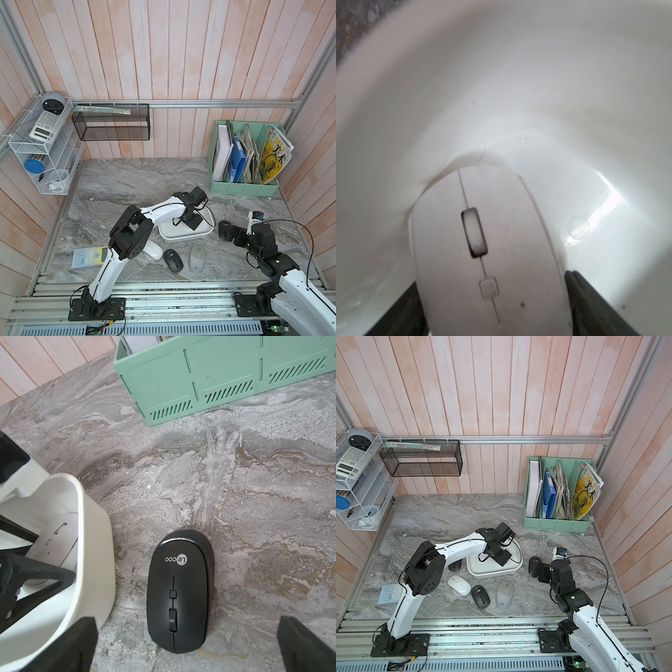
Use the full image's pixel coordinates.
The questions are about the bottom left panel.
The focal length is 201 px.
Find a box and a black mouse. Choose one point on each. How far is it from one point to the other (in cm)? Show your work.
Box: pixel (96, 553), depth ~ 18.7 cm
Black mouse: pixel (180, 590), depth ~ 16.9 cm
Offset across the image ~ 8.2 cm
Depth offset = 18.7 - 16.9 = 1.8 cm
Distance = sqrt(offset across the image**2 + depth offset**2) = sqrt(8.2**2 + 1.8**2) = 8.4 cm
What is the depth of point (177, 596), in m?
0.17
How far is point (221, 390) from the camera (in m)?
0.26
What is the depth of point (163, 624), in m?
0.17
